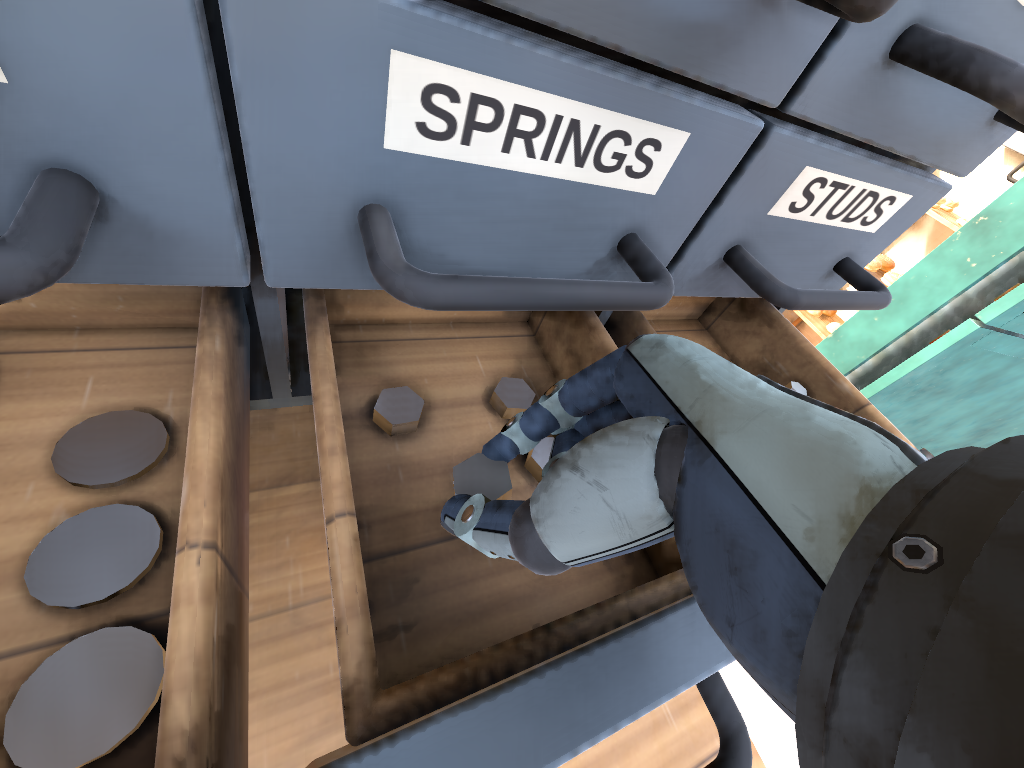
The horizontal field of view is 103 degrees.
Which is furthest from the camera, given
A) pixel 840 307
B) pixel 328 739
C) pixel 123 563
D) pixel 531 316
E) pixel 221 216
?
pixel 328 739

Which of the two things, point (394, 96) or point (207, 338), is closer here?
point (394, 96)

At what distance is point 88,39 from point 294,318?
0.539ft

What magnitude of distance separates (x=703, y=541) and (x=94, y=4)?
0.143m

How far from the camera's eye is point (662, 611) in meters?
0.110

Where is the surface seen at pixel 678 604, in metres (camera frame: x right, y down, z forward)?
(0.046, 0.061, 0.112)

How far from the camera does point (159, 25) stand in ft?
0.260

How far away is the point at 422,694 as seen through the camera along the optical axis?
0.096 meters

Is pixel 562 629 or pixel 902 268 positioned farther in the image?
pixel 902 268

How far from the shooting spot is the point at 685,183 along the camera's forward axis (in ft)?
0.511

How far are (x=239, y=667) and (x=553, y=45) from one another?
19.7cm

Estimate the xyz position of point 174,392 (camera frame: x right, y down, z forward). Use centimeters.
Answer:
(-14.4, 0.4, 17.3)

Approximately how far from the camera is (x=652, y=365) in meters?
0.099

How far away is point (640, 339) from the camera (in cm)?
11.5

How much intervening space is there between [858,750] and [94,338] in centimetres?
26.1

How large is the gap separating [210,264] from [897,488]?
0.519 feet

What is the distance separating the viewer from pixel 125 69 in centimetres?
8.2

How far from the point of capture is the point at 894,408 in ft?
4.163

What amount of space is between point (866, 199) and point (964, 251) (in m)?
1.259

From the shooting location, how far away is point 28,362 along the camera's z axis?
0.533ft

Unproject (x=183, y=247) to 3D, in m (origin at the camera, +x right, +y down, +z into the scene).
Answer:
(-0.091, -0.038, 0.113)

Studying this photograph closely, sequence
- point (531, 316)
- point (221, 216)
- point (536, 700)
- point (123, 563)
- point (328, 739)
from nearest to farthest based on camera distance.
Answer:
point (536, 700), point (221, 216), point (123, 563), point (531, 316), point (328, 739)

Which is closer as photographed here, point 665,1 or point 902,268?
point 665,1
